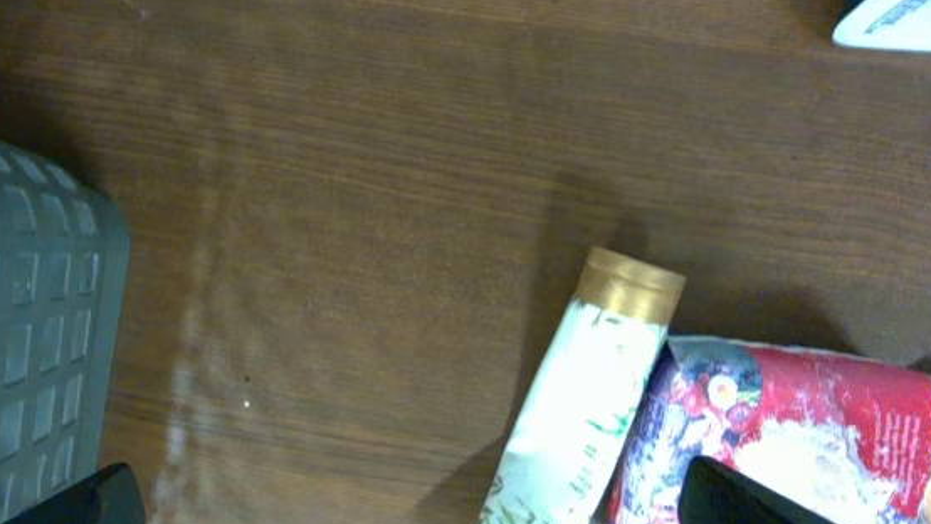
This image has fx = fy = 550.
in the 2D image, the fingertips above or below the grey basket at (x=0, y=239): below
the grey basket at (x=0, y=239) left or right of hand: left
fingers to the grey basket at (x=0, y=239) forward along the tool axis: 5.4 inches
